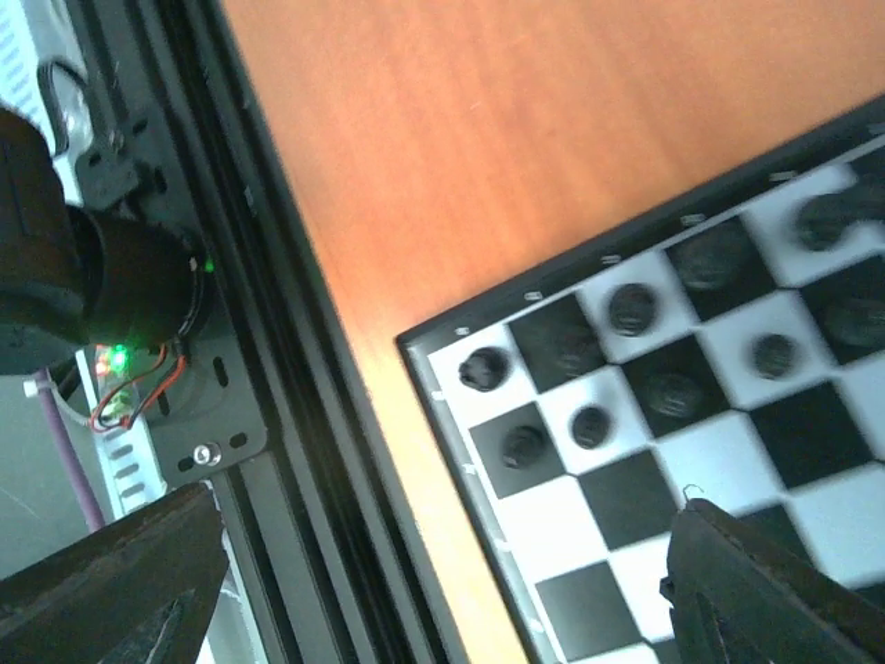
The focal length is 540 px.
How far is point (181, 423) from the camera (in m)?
0.274
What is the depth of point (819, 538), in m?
0.178
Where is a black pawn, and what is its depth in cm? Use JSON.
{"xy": [591, 425], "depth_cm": 20.1}
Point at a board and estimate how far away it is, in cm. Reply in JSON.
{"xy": [696, 353], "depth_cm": 19.2}
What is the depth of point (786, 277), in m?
0.184
